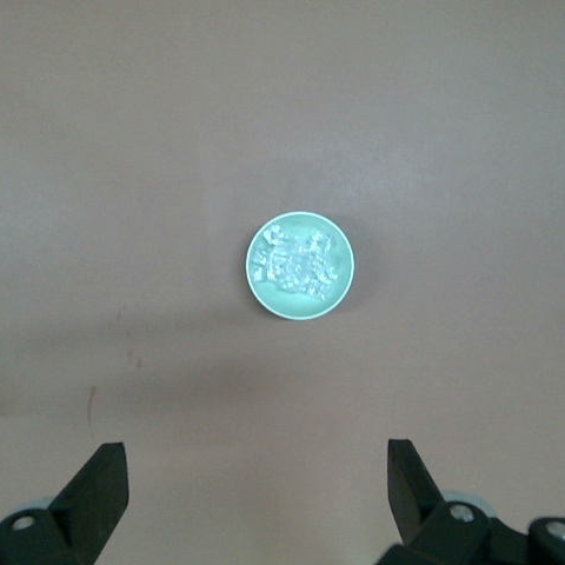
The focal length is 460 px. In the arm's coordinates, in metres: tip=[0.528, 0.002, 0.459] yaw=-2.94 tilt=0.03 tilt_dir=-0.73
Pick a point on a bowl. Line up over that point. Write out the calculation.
Bowl: at (291, 305)
Spot straight below the gripper: (282, 299)
Error right in the image ≈ 0.012 m
Error up in the image ≈ -0.008 m
Image right, in the arm's axes = (cos(yaw), sin(yaw)) = (cos(-2.94), sin(-2.94)) = (-0.980, -0.200)
Image up, in the arm's axes = (-sin(yaw), cos(yaw)) = (0.200, -0.980)
Move = error right · image right + error up · image up = 0.012 · (-0.980, -0.200) + (-0.008) · (0.200, -0.980) = (-0.013, 0.005) m
New position = tip + move = (0.528, 0.002) + (-0.013, 0.005) = (0.515, 0.007) m
Length of the move = √((-0.013)² + 0.005²) = 0.014 m
Lined up to begin with (within 0.02 m)? 0.014 < 0.02, so yes
